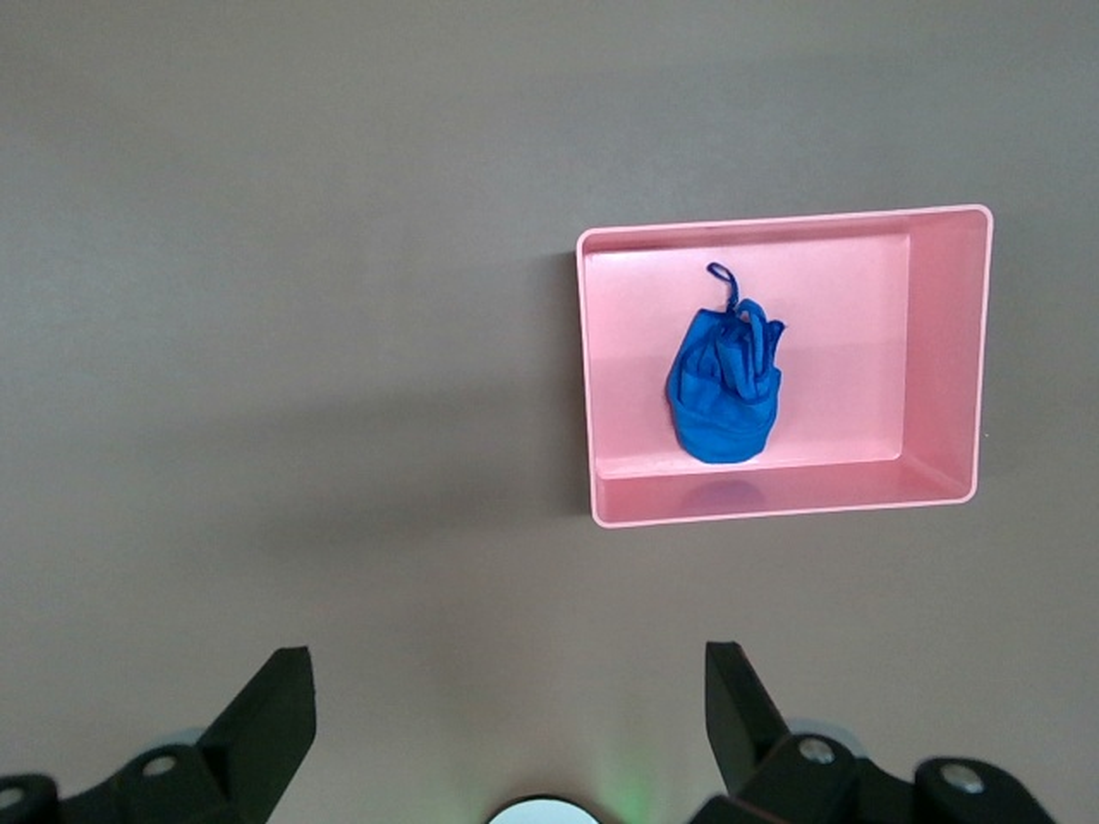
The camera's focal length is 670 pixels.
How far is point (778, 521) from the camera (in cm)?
65.4
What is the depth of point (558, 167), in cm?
58.6
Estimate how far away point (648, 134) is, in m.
0.58
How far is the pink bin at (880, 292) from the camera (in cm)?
55.9
